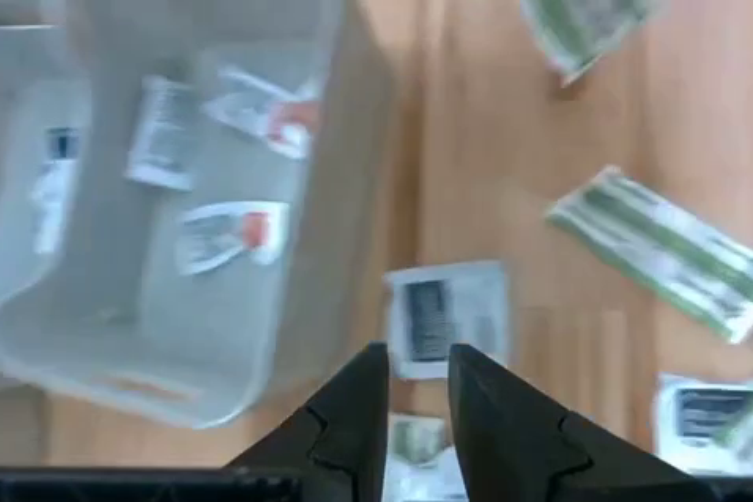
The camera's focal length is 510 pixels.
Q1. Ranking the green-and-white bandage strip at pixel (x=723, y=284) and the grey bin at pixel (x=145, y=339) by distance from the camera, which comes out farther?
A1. grey bin

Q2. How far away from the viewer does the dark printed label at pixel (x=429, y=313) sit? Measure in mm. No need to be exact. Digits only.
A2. 233

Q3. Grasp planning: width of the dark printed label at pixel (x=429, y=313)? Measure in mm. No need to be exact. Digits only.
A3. 19

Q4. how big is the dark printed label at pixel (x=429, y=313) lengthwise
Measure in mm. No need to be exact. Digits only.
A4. 36

